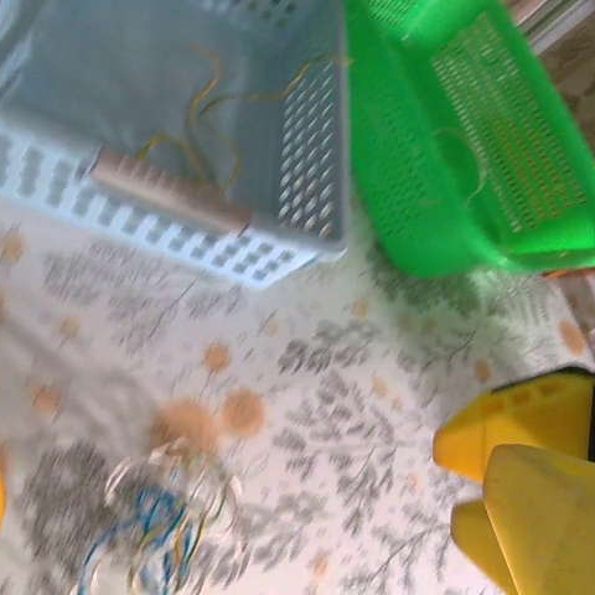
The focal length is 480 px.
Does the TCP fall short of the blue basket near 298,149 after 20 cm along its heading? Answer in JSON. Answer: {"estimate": true}
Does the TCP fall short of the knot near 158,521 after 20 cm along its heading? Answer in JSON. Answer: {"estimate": false}
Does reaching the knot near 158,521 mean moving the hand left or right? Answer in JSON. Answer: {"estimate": "left"}
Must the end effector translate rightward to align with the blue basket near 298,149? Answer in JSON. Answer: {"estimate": true}
